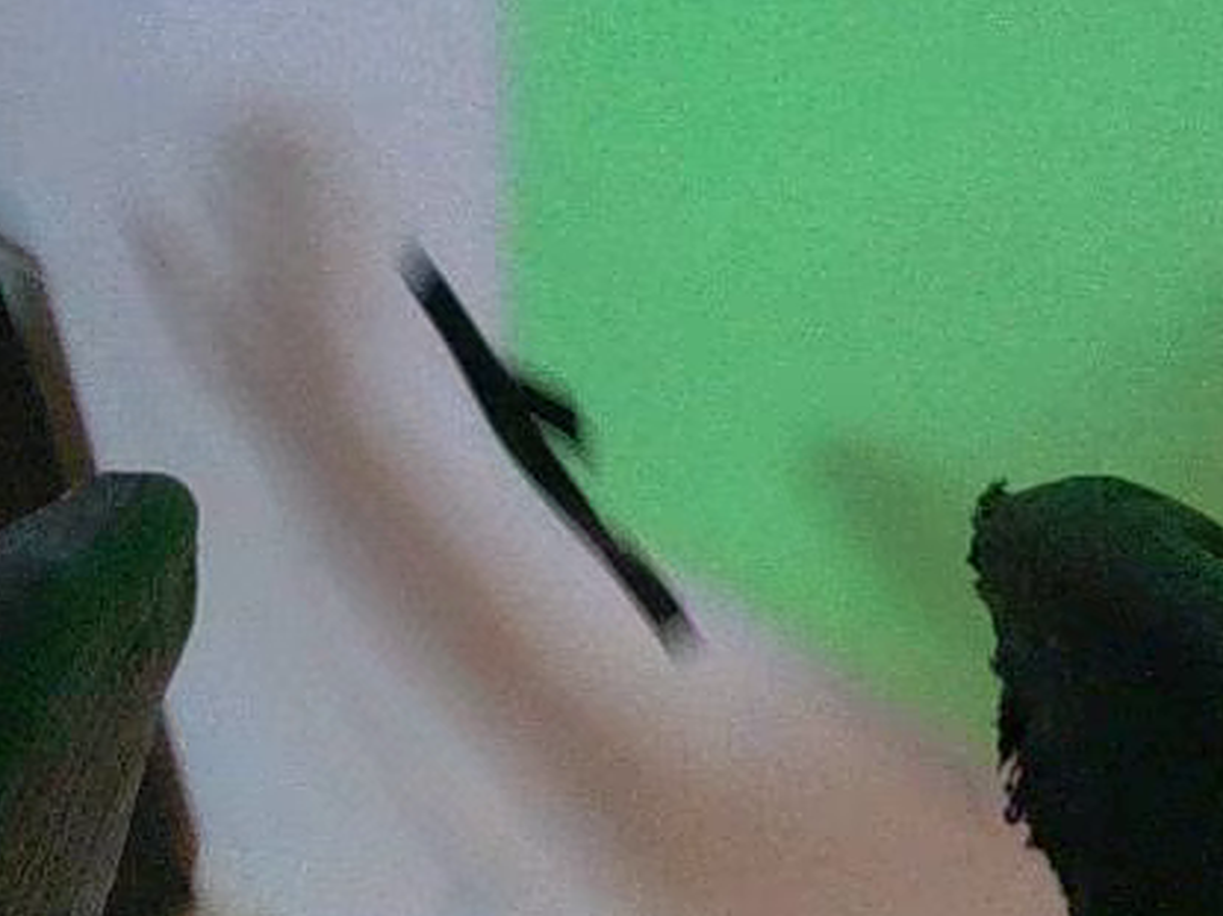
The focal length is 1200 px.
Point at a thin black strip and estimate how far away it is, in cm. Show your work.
Position in the image: (537, 443)
Endpoints: (417, 244), (685, 646)
Span in pixels = sqrt((685 - 417)**2 + (646 - 244)**2) = 483 px
Actual span ~ 13.1 cm
Distance = focal length * actual span / span in pixels = 1200 * 13.1 / 483 = 32.5 cm
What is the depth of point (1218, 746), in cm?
7.0
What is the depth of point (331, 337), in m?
0.393
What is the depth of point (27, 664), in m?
0.069
